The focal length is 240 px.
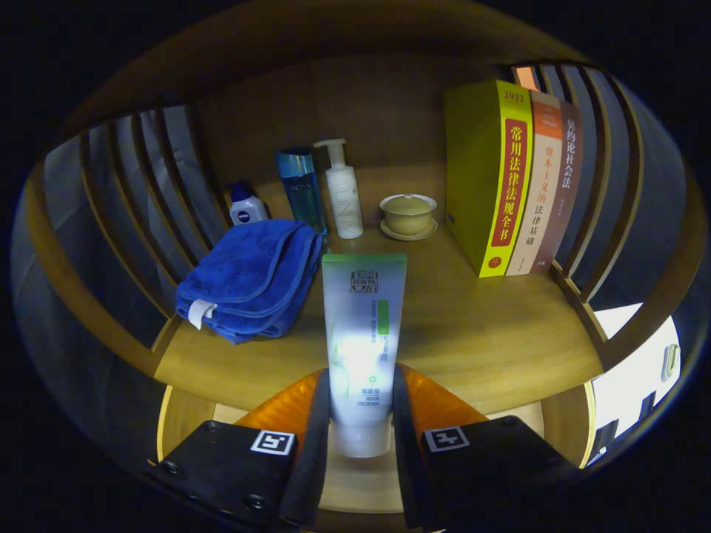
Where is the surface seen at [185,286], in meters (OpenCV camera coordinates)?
(-0.233, 0.028, 0.272)

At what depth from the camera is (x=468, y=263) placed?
1.085ft

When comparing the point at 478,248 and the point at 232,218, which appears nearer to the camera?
the point at 478,248

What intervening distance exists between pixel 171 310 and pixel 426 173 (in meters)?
0.490

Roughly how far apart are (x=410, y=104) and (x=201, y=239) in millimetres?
444

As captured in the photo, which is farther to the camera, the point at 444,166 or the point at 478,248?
the point at 444,166

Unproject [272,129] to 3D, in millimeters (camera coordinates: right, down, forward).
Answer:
(-144, -274, 338)

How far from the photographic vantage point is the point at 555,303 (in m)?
0.234

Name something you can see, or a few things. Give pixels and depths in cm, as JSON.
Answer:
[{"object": "blue towel", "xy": [251, 281], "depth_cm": 25.7}, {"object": "desk", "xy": [473, 333], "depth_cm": 22.9}, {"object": "white tube", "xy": [362, 333], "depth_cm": 11.3}]

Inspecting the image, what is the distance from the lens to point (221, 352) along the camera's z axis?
0.247 meters

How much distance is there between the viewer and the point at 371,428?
0.104m

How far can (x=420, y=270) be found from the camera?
1.090 ft

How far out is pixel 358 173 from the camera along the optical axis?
39.3 cm

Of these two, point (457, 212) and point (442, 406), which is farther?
point (457, 212)

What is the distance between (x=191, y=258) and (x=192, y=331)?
0.475 feet

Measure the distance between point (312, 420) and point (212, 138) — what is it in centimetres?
51.1

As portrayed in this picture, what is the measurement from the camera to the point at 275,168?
1.281 ft

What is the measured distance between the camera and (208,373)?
0.222 meters
